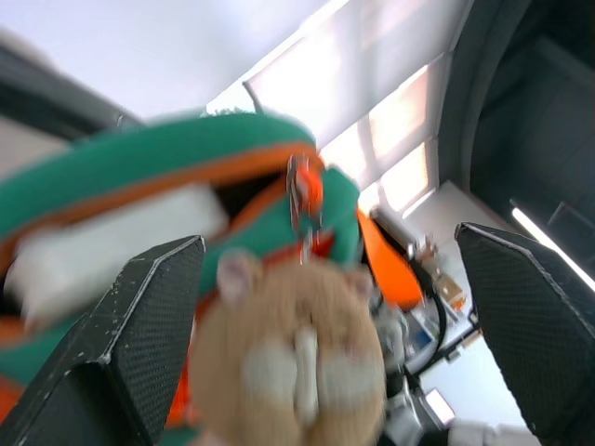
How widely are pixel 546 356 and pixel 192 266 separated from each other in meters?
0.082

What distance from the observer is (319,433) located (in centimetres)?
12.0

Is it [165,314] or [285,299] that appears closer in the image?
[165,314]

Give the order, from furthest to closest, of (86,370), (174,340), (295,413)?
1. (295,413)
2. (174,340)
3. (86,370)

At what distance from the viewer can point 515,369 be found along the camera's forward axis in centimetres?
7.7

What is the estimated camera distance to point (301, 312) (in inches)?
5.28

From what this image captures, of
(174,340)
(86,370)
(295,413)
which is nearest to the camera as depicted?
(86,370)

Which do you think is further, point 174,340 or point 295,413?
point 295,413

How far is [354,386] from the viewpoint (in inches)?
4.94

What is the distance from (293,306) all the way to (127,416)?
0.254 feet

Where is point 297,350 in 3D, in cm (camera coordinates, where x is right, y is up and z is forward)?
(0.0, -4.4, 12.6)

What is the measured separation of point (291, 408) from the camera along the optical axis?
0.120m

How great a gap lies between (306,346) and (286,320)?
0.038 ft

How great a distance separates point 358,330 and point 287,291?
30mm

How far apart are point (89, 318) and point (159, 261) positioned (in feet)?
0.057

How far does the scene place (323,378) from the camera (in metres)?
0.125

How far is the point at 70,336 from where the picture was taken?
0.062 metres

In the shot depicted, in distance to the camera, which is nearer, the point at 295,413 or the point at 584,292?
the point at 584,292

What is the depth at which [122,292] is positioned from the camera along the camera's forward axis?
6.9 cm

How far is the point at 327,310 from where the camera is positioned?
13.5 cm

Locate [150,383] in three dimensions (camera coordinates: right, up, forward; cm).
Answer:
(-2.8, -3.0, 6.8)

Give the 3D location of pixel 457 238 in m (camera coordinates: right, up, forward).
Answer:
(0.047, -0.004, 0.107)

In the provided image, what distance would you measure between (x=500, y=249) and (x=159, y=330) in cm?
7.7
